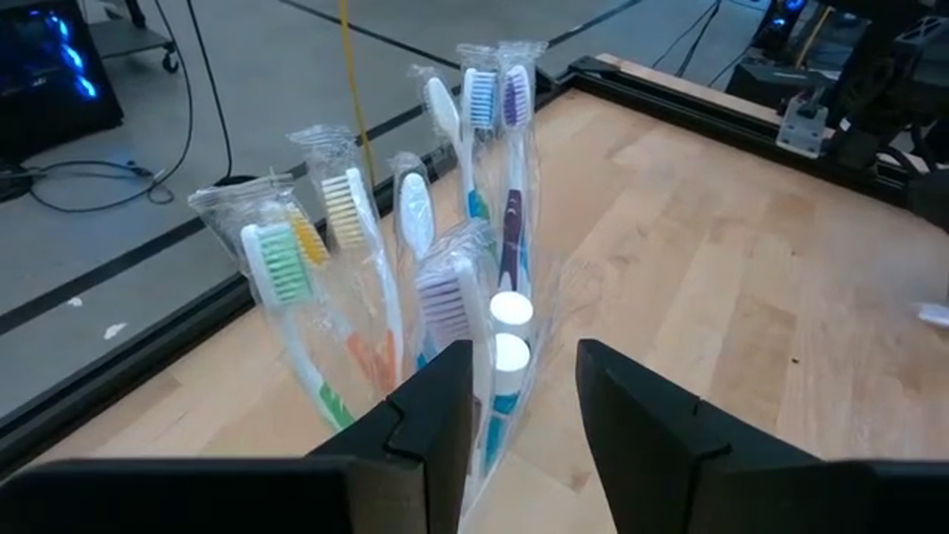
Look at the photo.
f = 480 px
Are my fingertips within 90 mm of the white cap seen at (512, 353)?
No
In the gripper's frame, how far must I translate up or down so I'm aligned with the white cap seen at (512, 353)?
Go 5.5 cm down.
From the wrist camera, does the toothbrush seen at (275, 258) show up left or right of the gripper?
Looks like left.
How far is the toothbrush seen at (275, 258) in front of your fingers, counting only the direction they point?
4.0 cm along the approach axis.
